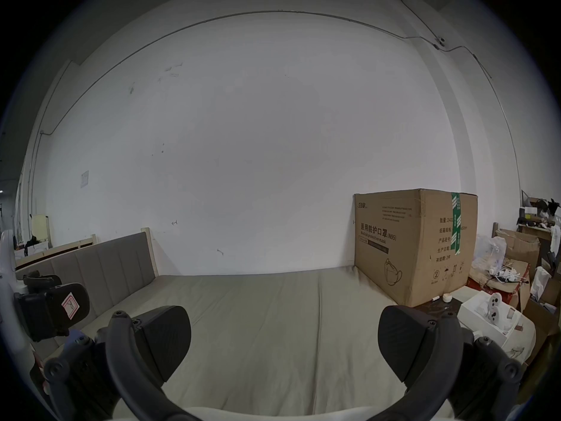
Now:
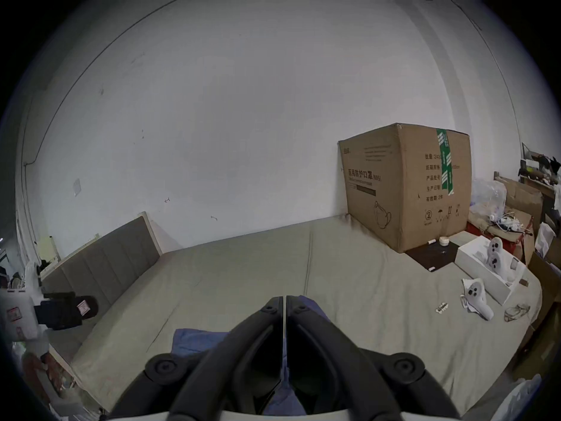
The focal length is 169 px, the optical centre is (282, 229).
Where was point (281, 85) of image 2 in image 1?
[308, 130]
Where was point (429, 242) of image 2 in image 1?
[434, 299]
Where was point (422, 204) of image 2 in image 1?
[432, 264]
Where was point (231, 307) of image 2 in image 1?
[239, 354]
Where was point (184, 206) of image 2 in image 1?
[191, 233]
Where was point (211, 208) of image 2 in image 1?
[219, 242]
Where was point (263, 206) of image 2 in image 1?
[273, 249]
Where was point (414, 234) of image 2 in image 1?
[422, 292]
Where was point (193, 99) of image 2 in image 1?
[220, 126]
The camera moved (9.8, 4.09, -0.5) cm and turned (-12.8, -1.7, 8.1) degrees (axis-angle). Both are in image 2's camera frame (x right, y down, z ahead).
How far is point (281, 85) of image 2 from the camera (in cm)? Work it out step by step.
Match in image 1: (308, 130)
Lens distortion: too large to triangulate
Estimated depth ≈ 82.4 cm
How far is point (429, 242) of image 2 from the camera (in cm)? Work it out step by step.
Match in image 1: (434, 299)
Lens distortion: too large to triangulate
Estimated depth ≈ 56.7 cm
